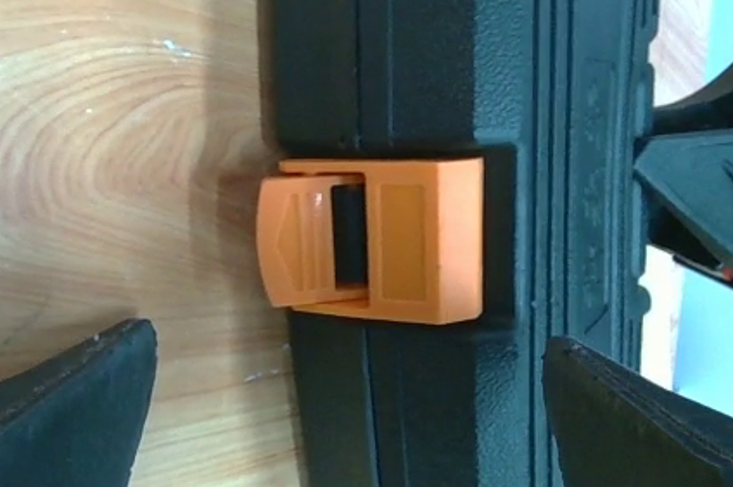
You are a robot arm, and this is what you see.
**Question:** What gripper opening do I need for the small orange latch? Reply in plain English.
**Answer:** The width of the small orange latch is 5.0 cm.

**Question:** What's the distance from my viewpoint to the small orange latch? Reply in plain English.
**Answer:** The small orange latch has a depth from the camera of 14.7 cm.

